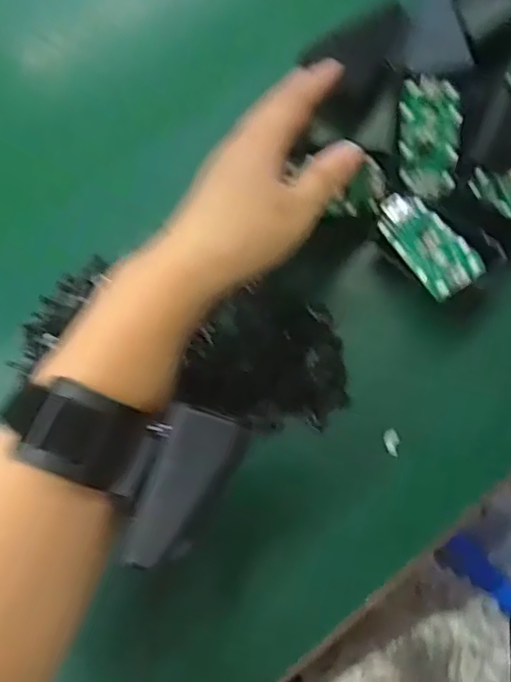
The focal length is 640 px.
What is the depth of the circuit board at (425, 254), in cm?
35.6
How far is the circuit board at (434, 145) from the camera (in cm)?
37.2
